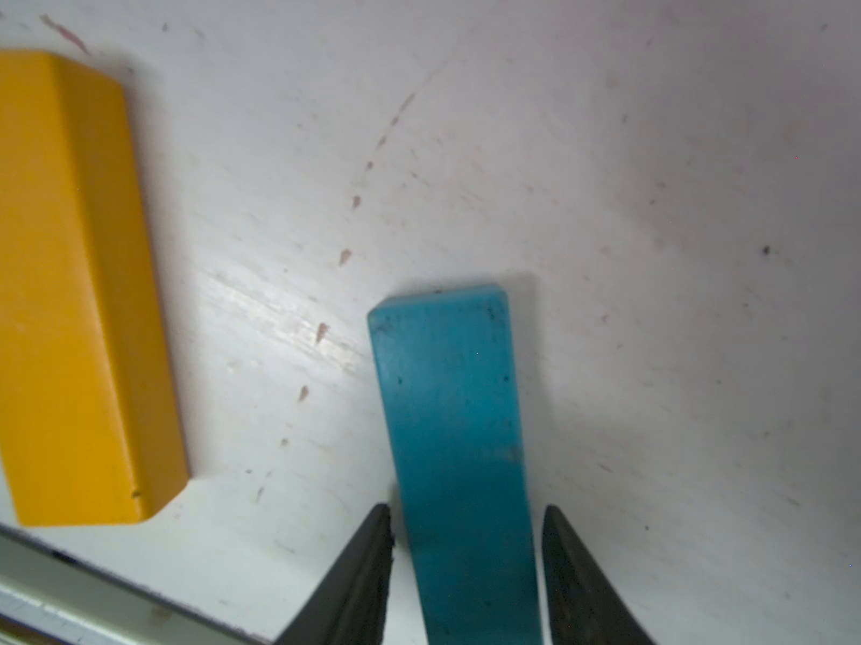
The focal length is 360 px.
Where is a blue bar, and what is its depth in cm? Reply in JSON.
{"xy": [454, 418], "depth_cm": 7.8}
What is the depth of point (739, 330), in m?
0.090
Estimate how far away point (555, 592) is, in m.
0.082
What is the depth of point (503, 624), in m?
0.089
